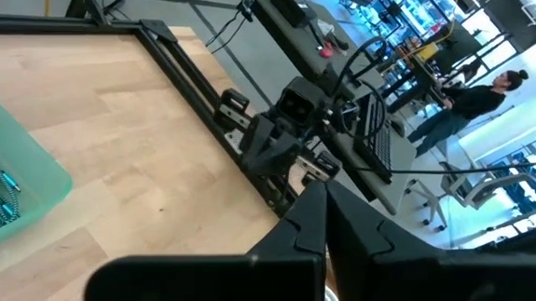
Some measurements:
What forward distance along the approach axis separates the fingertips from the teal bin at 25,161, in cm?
20.5cm
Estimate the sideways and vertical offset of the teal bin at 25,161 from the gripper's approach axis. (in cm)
Left by 31.0cm, down by 8.4cm
